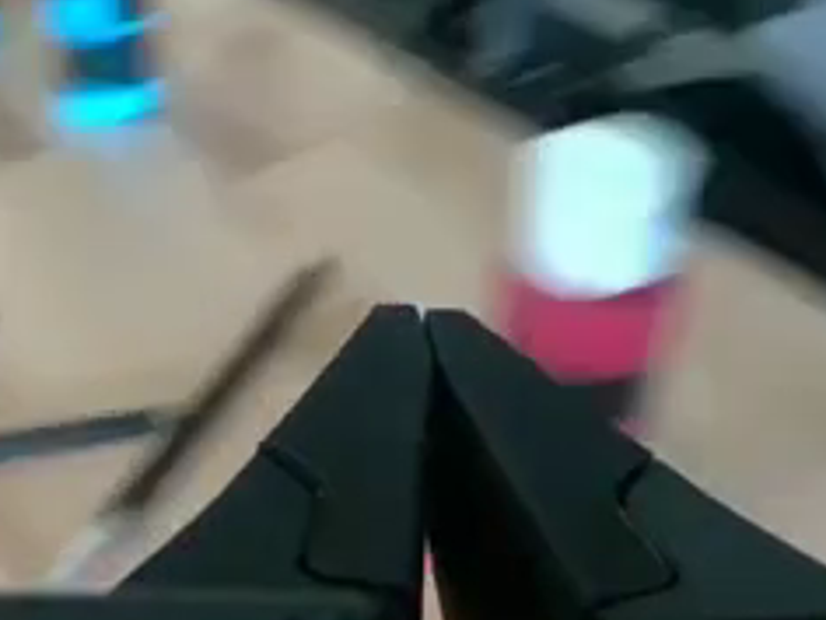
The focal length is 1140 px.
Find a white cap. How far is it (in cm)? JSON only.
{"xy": [610, 173], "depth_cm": 19.9}
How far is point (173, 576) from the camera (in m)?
0.060
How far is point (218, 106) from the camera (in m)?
0.415
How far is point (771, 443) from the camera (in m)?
0.279
